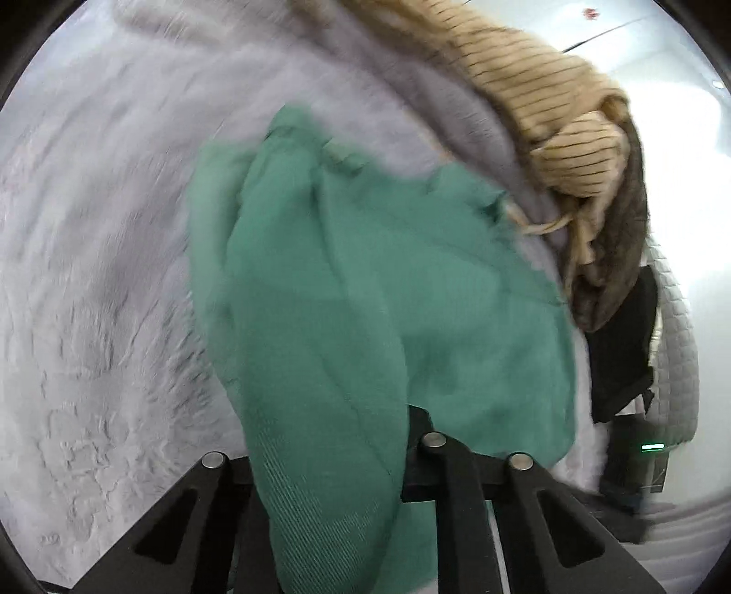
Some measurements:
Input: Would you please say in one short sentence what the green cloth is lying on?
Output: The green cloth is lying on a pale grey, wrinkled fabric surface.
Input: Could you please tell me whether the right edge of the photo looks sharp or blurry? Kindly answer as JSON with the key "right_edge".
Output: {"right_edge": "blurry"}
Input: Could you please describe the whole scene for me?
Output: A wrist or gripper camera looks down on a crumpled green cloth, with dark gripper parts at the bottom of the view. The cloth rests on a pale grey textured fabric. Towards the upper right there are a yellowish striped fabric, some brown and black material, and a bright white area.
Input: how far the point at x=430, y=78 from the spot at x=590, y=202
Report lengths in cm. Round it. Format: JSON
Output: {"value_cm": 35}
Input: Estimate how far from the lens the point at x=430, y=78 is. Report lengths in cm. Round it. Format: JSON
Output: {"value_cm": 28}
